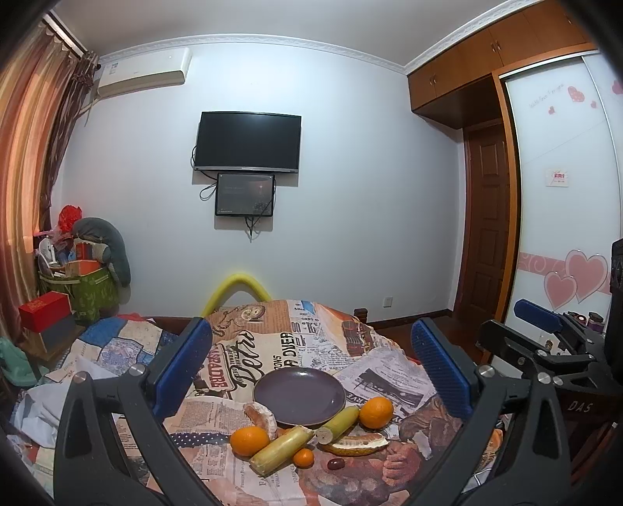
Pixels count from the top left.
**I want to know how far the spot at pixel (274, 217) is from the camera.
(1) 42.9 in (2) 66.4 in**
(2) 66.4 in

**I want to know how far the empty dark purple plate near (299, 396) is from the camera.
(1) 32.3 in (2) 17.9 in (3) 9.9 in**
(2) 17.9 in

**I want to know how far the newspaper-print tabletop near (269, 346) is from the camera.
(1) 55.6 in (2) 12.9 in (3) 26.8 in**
(3) 26.8 in

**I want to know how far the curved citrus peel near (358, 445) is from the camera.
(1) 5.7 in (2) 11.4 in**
(2) 11.4 in

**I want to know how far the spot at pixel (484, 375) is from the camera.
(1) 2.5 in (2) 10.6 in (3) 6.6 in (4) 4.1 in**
(1) 2.5 in

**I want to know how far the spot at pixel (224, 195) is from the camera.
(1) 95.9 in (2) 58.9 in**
(2) 58.9 in

